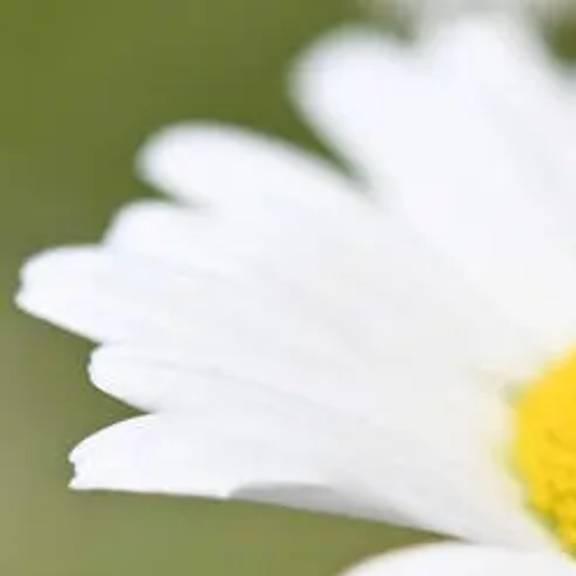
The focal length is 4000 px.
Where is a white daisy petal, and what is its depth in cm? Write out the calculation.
Location: (293, 455)
Edge pixels: (92, 436), (546, 535)
Apparent span = sqrt((546 - 92)^2 + (535 - 436)^2) = 465 px
Physical span ≈ 1.6 cm
Depth = focal length * physical span / apparent span = 4000 * 1.6 / 465 = 13.8 cm
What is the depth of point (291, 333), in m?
0.154
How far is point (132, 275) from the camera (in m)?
0.148
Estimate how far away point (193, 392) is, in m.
0.139
